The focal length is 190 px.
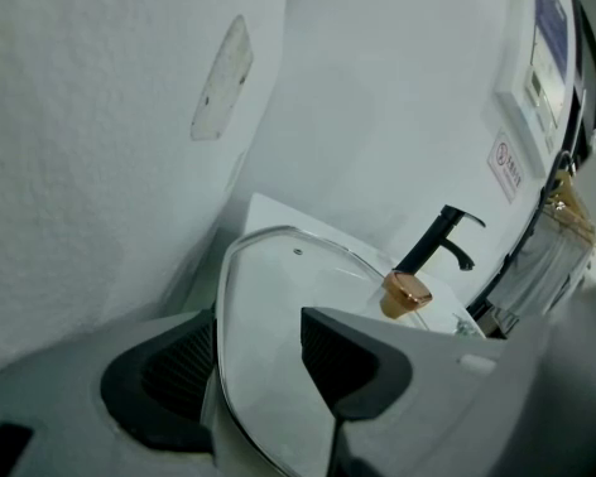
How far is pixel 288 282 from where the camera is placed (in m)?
0.197

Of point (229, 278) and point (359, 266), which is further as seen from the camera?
point (359, 266)

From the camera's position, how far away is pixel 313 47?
241 millimetres

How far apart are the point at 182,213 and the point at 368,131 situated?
367 mm

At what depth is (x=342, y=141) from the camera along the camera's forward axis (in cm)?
33.7

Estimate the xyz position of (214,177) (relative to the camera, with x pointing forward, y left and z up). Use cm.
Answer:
(14.0, 6.8, 5.0)

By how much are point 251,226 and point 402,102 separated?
37.7cm

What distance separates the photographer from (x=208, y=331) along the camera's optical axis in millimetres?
96

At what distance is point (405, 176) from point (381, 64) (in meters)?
0.231

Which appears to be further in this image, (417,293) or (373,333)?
(417,293)

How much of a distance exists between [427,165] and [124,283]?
0.528 meters

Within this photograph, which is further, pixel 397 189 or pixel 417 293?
pixel 397 189

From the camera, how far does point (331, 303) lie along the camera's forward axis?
0.215 m

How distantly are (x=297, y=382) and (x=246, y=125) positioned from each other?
0.250m

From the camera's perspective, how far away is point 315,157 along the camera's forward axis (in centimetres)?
34.3

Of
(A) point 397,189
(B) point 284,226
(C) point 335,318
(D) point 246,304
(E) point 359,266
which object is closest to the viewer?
(C) point 335,318

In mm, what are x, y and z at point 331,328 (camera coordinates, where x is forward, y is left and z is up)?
(91, -17, -44)

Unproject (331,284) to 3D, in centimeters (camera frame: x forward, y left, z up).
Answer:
(24.5, -4.3, -5.8)

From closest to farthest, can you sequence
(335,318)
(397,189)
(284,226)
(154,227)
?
(154,227), (335,318), (284,226), (397,189)

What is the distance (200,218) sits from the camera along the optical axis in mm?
150

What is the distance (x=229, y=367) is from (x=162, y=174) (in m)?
0.110

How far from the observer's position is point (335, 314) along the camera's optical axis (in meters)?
0.107

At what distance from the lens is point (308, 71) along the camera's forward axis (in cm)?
26.2
